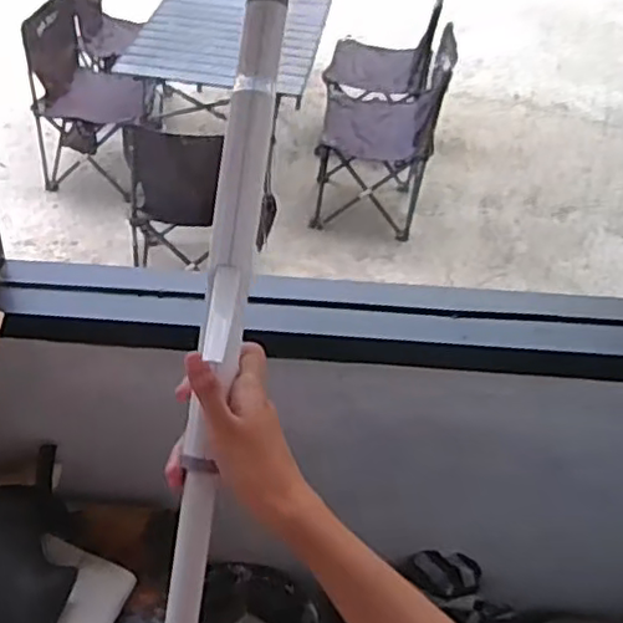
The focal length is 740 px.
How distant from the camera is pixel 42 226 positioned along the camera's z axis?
2301 mm

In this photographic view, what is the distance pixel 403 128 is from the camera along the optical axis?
2.369 m

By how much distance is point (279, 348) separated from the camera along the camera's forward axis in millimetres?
938

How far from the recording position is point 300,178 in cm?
274.6

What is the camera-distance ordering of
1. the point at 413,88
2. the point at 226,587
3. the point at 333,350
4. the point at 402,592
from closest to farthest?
the point at 402,592 → the point at 333,350 → the point at 226,587 → the point at 413,88

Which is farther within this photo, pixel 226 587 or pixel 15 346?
pixel 226 587

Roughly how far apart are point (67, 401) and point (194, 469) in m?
0.607

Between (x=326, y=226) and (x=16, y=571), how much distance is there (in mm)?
1740

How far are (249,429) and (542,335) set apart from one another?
0.561 m

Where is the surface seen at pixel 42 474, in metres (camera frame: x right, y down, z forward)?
(-0.378, 0.231, 0.989)

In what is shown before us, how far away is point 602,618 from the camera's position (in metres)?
1.401

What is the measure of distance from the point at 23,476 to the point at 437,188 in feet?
6.666

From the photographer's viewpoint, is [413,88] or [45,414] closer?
[45,414]

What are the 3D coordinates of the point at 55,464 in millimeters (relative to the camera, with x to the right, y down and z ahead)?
(-375, 225, 1031)

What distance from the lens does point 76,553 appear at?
0.973 meters

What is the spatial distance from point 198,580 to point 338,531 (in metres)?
0.116

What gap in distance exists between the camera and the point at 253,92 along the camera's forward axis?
1.532ft

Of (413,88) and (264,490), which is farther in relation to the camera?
(413,88)

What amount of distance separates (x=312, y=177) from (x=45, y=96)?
38.99 inches

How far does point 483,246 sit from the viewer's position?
242.6 centimetres

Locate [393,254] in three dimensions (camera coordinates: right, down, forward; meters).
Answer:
(0.236, -0.175, 2.399)

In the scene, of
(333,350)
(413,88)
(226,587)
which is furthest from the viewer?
(413,88)

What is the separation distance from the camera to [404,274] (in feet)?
7.668
